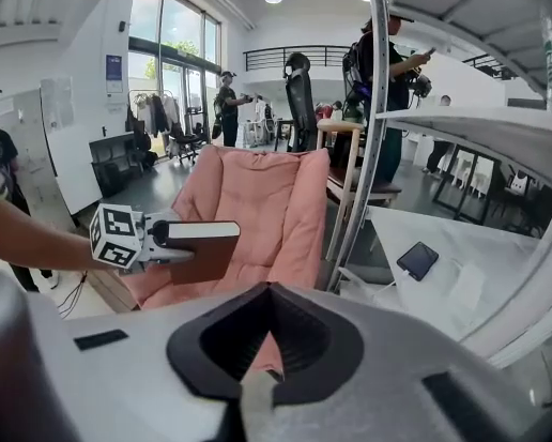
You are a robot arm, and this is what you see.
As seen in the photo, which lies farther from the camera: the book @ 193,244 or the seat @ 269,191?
the seat
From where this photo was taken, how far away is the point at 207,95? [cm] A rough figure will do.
around 375cm
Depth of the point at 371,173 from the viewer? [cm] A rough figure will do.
around 53cm
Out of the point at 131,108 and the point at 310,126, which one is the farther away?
the point at 131,108
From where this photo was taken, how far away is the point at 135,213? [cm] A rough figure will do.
around 24cm
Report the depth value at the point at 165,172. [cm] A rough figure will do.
around 247cm
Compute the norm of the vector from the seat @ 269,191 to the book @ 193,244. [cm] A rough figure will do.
around 46cm
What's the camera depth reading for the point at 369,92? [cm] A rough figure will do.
around 72cm
